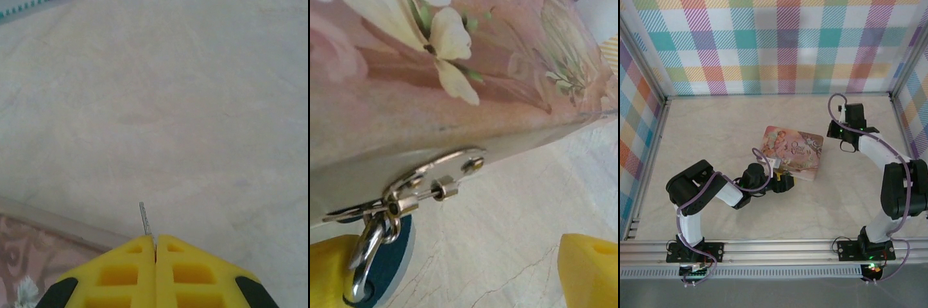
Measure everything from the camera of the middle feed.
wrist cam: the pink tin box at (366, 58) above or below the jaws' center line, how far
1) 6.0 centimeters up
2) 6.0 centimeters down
1
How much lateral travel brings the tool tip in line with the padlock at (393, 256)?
1.9 centimeters to the left
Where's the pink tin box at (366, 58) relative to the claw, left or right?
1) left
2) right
1
